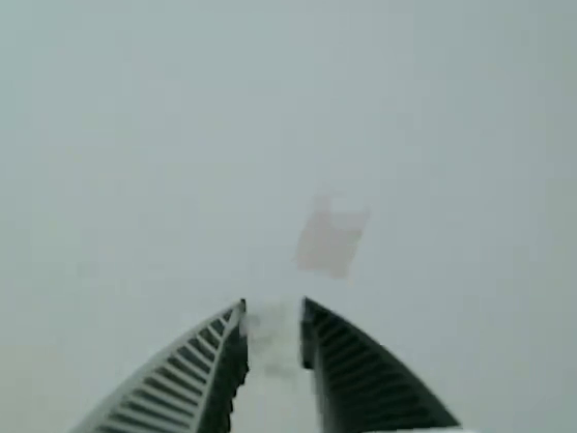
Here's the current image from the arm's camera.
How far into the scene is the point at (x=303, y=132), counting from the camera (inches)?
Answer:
12 in.
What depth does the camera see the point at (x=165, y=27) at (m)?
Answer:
0.27 m.
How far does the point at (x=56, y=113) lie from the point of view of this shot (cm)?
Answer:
27 cm.
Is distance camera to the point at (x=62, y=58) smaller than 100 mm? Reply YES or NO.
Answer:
NO.
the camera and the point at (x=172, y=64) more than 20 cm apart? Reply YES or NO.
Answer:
YES.
